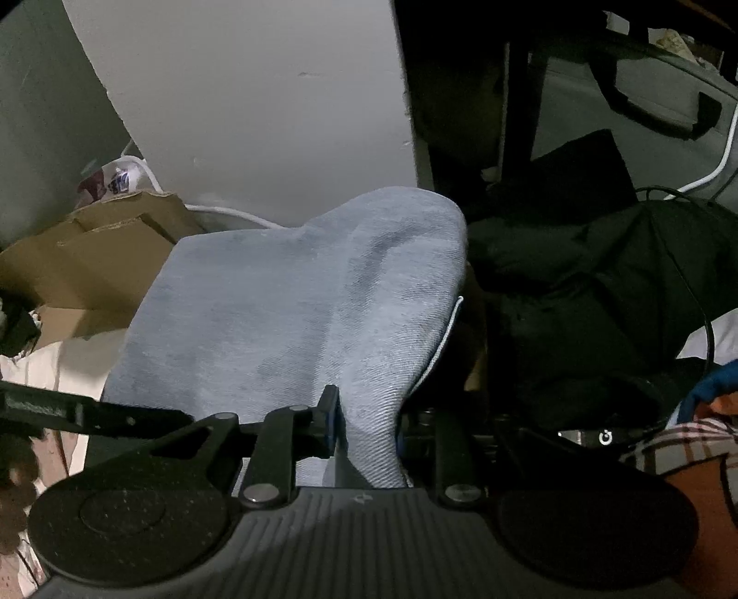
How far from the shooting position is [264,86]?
17.1 cm

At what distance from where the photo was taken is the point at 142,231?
24.4 centimetres

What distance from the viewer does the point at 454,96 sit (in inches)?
14.79

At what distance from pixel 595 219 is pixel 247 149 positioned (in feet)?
0.943

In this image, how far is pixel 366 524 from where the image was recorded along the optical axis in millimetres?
48

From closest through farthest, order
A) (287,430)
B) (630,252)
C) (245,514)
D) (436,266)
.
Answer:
(245,514)
(287,430)
(436,266)
(630,252)

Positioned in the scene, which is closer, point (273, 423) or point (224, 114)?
point (273, 423)

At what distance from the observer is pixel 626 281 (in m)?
0.212

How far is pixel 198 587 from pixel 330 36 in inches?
8.64

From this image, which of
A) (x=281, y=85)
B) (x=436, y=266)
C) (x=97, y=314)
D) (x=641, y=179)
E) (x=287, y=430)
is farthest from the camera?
(x=97, y=314)

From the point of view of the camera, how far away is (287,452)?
6.9cm

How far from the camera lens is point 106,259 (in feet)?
1.019

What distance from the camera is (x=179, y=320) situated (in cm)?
17.5

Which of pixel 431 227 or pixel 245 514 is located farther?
pixel 431 227

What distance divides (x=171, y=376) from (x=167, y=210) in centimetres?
15.9

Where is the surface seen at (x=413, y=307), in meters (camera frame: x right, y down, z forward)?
(0.015, -0.003, 0.120)

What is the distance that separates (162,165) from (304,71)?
14.7 cm

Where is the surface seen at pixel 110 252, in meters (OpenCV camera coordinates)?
(-0.280, -0.069, 0.292)

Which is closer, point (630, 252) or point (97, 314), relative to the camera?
point (630, 252)

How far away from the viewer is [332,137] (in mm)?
201

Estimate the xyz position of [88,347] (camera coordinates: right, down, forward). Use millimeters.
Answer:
(-477, 53, 442)

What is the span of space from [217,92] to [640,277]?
0.331 meters

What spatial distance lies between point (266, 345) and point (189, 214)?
190mm
